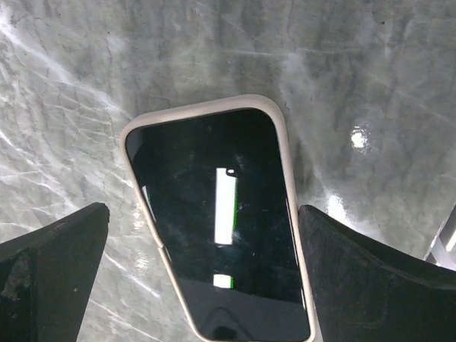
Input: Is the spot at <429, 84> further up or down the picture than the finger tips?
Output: Up.
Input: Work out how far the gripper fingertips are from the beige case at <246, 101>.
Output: 5.2 centimeters.
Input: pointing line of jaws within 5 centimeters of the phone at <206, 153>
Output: Yes.
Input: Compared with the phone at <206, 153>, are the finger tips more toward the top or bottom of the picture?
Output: Bottom.
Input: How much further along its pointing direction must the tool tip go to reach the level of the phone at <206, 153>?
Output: 1.7 centimeters.
